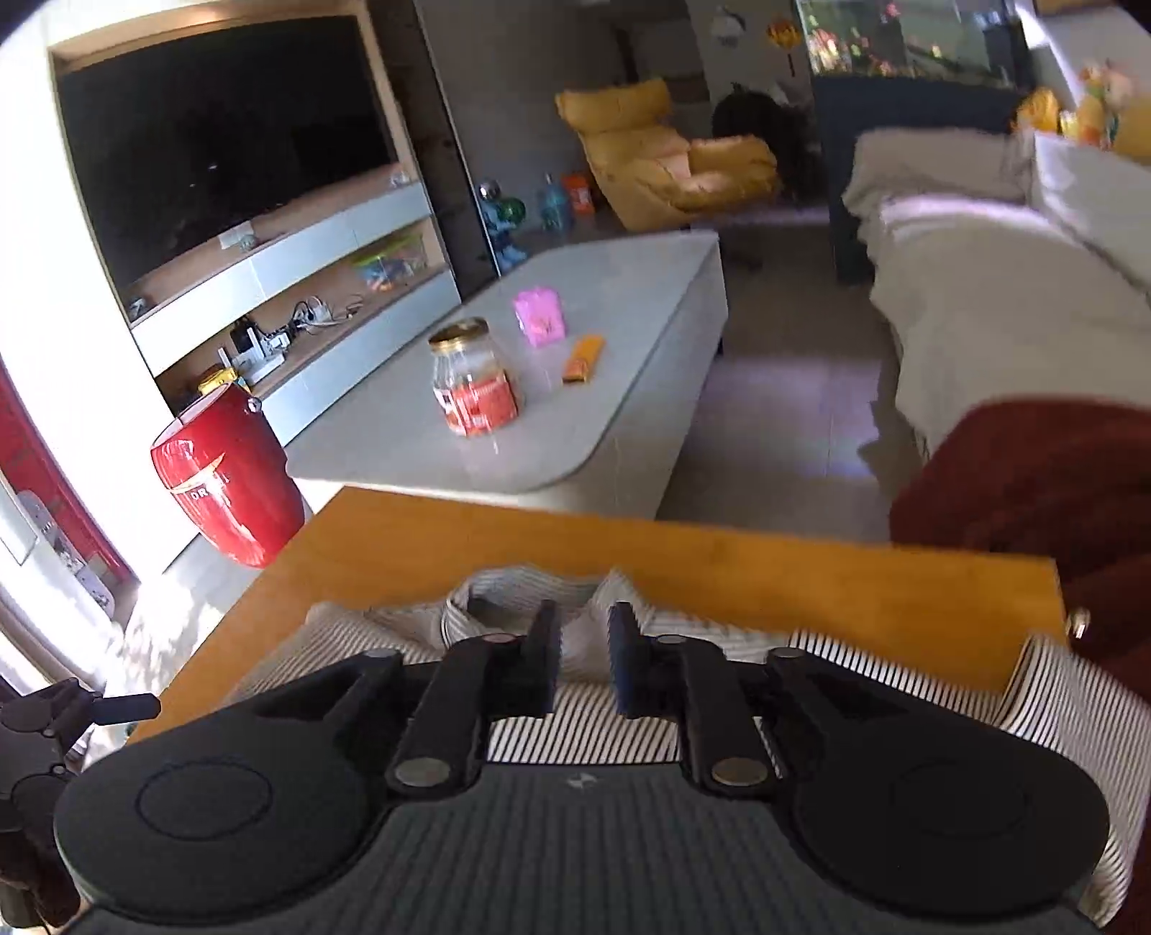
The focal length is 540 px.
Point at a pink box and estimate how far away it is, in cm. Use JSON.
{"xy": [537, 306], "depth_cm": 88.9}
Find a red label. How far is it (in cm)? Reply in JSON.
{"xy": [473, 407], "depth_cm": 69.9}
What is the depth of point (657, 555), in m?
0.32
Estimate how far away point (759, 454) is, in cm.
120.6
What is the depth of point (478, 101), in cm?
281.1
